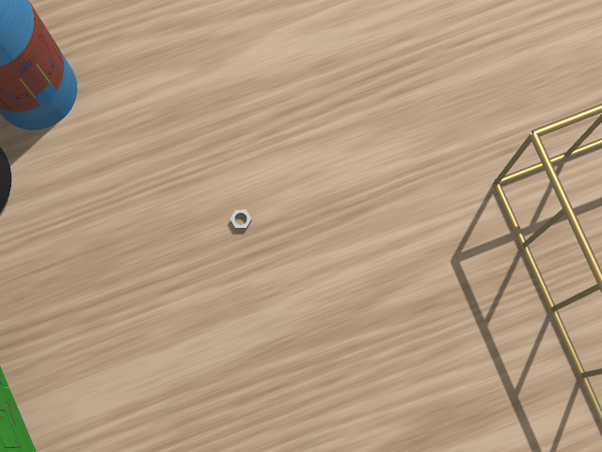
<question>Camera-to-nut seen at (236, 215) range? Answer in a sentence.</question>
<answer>By my estimate, the nut seen at (236, 215) is 670 mm from the camera.</answer>
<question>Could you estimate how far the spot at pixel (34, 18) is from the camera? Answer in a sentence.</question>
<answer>The estimated depth of the spot at pixel (34, 18) from the camera is 584 mm.</answer>
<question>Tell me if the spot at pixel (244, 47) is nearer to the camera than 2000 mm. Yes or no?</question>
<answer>yes</answer>
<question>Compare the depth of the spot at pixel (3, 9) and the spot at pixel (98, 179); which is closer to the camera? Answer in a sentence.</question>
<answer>When the spot at pixel (3, 9) and the spot at pixel (98, 179) are compared by distance to the camera, the closer is the spot at pixel (3, 9).</answer>
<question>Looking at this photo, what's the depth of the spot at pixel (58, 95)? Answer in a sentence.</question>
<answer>Along the camera's viewing axis, the spot at pixel (58, 95) is 660 mm out.</answer>
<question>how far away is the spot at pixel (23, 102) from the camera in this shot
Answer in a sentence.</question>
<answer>The photo places the spot at pixel (23, 102) at a depth of 635 mm.</answer>
